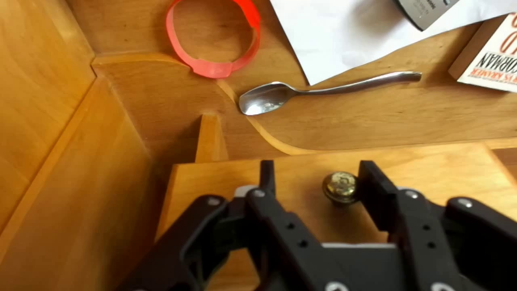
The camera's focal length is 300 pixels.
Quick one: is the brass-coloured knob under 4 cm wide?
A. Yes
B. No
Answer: A
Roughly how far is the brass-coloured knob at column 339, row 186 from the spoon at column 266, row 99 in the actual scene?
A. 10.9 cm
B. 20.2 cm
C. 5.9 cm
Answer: B
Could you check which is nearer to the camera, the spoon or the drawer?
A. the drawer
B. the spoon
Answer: A
